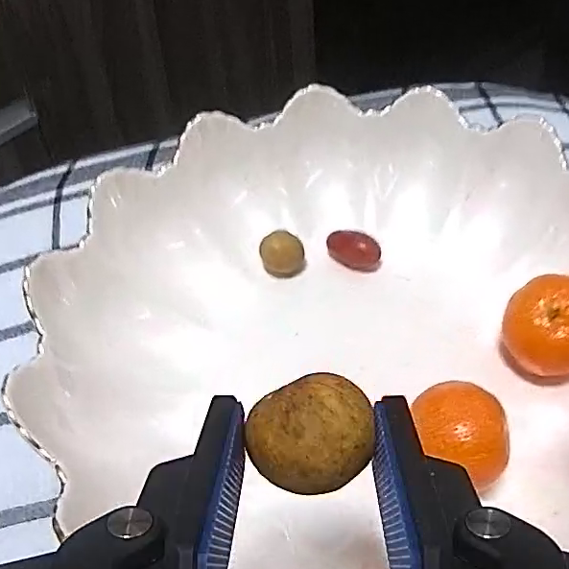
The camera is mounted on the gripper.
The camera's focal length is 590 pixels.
Which way should the camera pan to push the white scalloped bowl near (161,314) further from the centre of the view, left or right?
Right
Where would you grab the white scalloped bowl near (161,314), its left or right side, to pull it out toward the nearest side edge of the image?
Left
